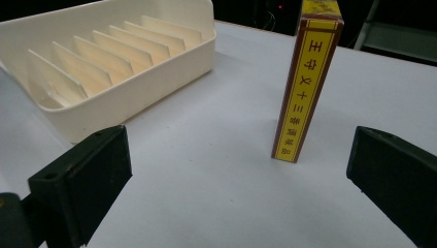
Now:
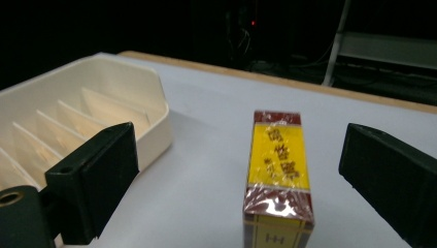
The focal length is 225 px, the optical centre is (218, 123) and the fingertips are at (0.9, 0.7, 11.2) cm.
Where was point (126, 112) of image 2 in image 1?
[179, 31]
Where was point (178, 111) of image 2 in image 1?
[217, 49]
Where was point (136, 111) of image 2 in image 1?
[190, 29]
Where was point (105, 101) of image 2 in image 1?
[160, 23]
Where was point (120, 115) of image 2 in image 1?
[173, 34]
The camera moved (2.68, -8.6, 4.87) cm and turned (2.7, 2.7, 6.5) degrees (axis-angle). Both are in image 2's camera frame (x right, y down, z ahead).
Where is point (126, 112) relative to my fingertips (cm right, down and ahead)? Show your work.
In image 1: (179, 31)
Lens distortion: small
Without the rotation = (179, 31) rotated by (-2.7, -2.7, -6.5) degrees = (159, 48)
Parallax in y = 48 − 112 = -64 px
Pixels from centre = 48 − 123 = -75 px
Depth = (focal length × move down − pixels from centre × move ahead) ÷ parallax = (225 × (-8.6) − (-75) × 4.87) ÷ (-64) = (-1935 − (-365.25)) ÷ (-64) = -1569.75 ÷ (-64) = 24.5 cm
Right of the camera = (x − centre x) × depth ÷ focal length = (126 − 218) × 24.5 ÷ 225 = -10.0 cm
Down from the camera = (y − centre y) × depth ÷ focal length = (112 − 123) × 24.5 ÷ 225 = -1.2 cm
Offset = (right, down, depth) − fingertips = (-10.0, -1.2, 24.5) − (0.9, 0.7, 11.2) = (-10.9, -1.9, 13.3) cm
Is that point where the fingertips would close? no
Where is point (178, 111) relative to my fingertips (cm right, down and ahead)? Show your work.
In image 1: (217, 49)
Lens distortion: small
Without the rotation = (217, 49) rotated by (-2.7, -2.7, -6.5) degrees = (199, 62)
Parallax in y = 62 − 111 = -49 px
Pixels from centre = 62 − 123 = -61 px
Depth = (focal length × move down − pixels from centre × move ahead) ÷ parallax = (225 × (-8.6) − (-61) × 4.87) ÷ (-49) = (-1935 − (-297.07)) ÷ (-49) = -1637.93 ÷ (-49) = 33.4 cm
Right of the camera = (x − centre x) × depth ÷ focal length = (178 − 218) × 33.4 ÷ 225 = -5.9 cm
Down from the camera = (y − centre y) × depth ÷ focal length = (111 − 123) × 33.4 ÷ 225 = -1.8 cm
Offset = (right, down, depth) − fingertips = (-5.9, -1.8, 33.4) − (0.9, 0.7, 11.2) = (-6.8, -2.5, 22.2) cm
Is that point where the fingertips would close? no
